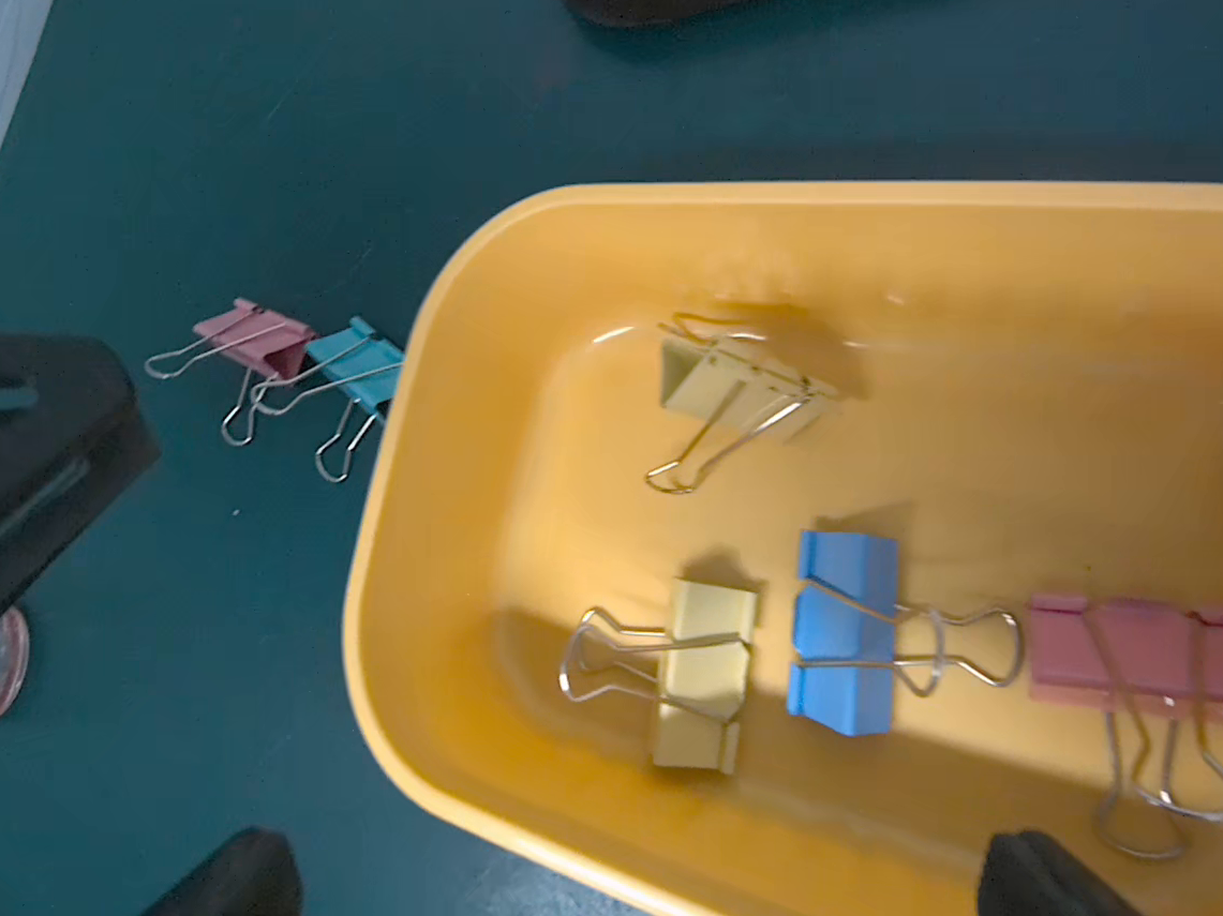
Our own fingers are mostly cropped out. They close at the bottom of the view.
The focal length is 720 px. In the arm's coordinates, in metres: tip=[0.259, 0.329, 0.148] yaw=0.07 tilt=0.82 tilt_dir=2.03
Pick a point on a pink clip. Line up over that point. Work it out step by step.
Pink clip: at (1163, 639)
Spot straight below the gripper: (793, 773)
Offset right in the picture ≈ 0.096 m
Offset up in the picture ≈ 0.034 m
Picture right, in the arm's axes = (cos(yaw), sin(yaw)) = (cos(0.07), sin(0.07)) = (0.998, 0.070)
Picture up, in the arm's axes = (-sin(yaw), cos(yaw)) = (-0.070, 0.998)
Move = offset right · picture right + offset up · picture up = 0.096 · (0.998, 0.070) + 0.034 · (-0.070, 0.998) = (0.093, 0.041) m
Goal = tip + move = (0.259, 0.329) + (0.093, 0.041) = (0.352, 0.370) m
Distance to move = √(0.093² + 0.041²) = 0.102 m
Lined up before moving (within 0.02 m)? 0.102 ≥ 0.02, so no
